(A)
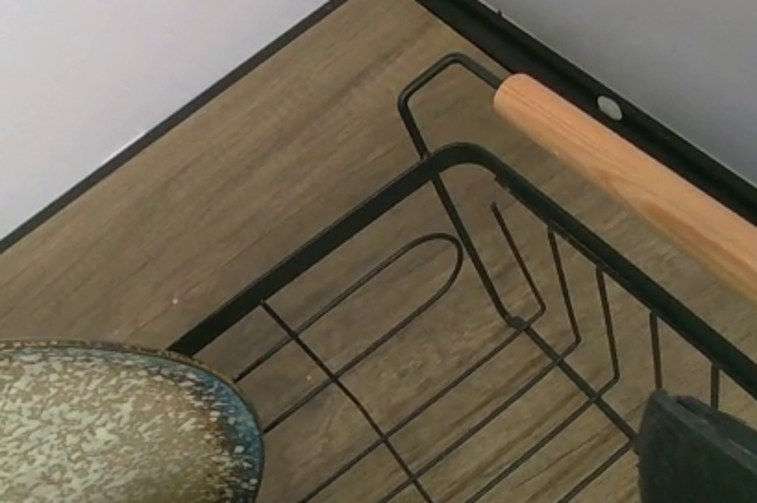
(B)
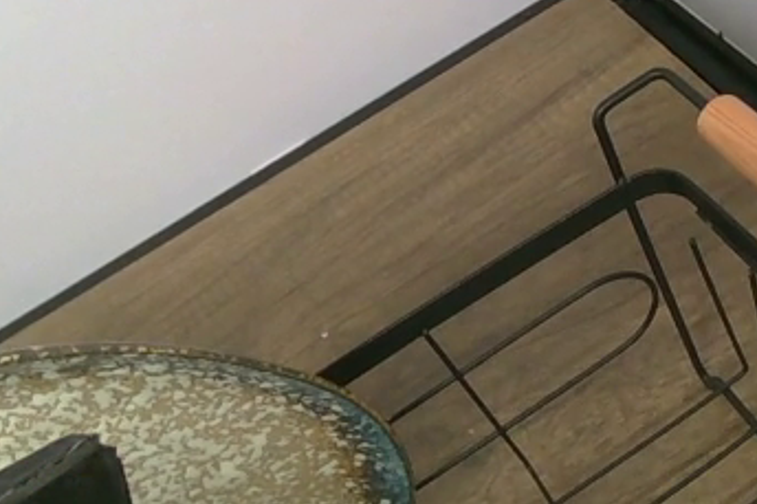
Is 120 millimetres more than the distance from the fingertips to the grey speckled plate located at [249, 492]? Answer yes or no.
no
